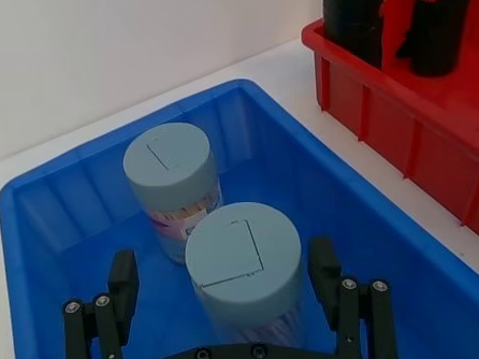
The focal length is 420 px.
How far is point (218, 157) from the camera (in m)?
0.310
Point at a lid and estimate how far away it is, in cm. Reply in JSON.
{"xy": [244, 247], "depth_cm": 17.5}
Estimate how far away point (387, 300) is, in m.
0.150
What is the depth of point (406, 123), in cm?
26.8
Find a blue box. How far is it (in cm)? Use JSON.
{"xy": [70, 212], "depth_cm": 27.4}
